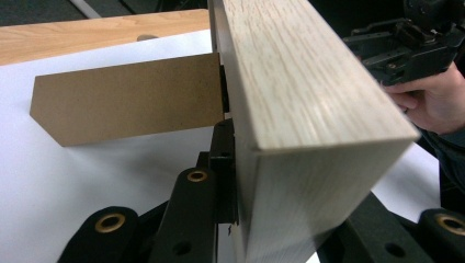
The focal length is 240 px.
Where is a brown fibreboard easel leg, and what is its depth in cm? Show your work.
Pixel: (128, 104)
Opposite edges: (30, 114), (220, 88)
Apparent span = √((220 − 30)² + (114 − 88)²) = 192 px
Real span ≈ 15.8 cm
Distance = focal length × real span / apparent span = 240 × 15.8 / 192 = 19.8 cm
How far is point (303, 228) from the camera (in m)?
0.061
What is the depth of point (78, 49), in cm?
32.4
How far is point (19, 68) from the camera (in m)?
0.246
